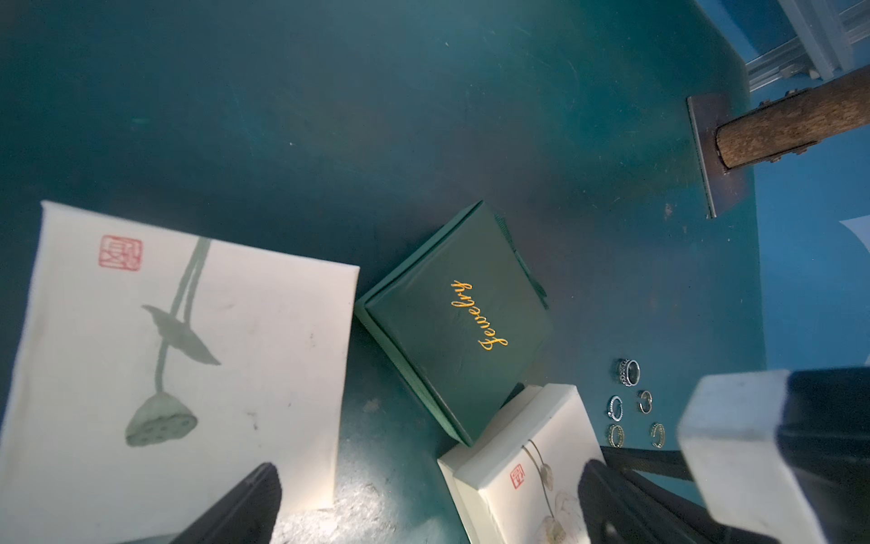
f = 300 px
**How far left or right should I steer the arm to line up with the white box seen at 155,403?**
left: 8.1 cm

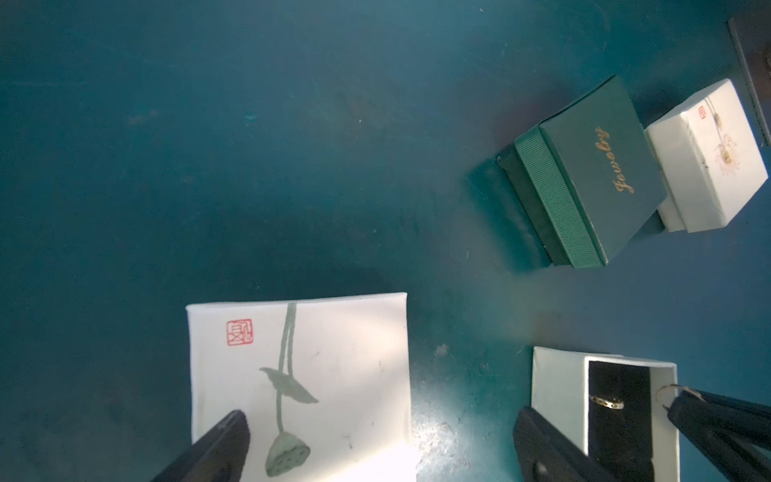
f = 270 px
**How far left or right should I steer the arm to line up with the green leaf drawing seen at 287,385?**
left: 3.6 cm

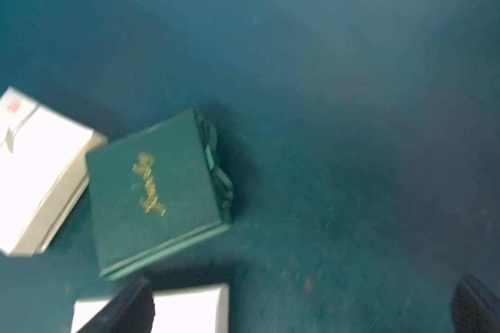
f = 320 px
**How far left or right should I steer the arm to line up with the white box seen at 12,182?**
left: 21.1 cm

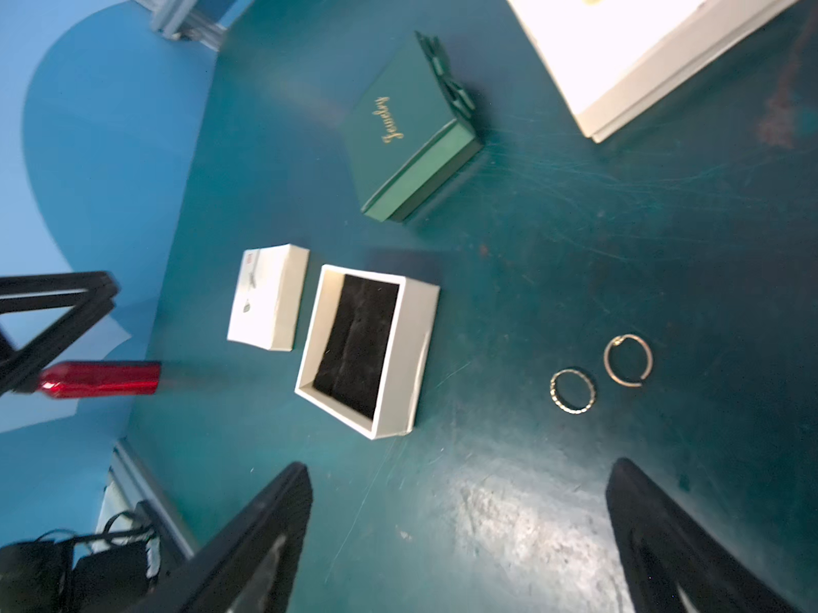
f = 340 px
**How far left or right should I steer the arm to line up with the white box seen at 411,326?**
left: 2.8 cm

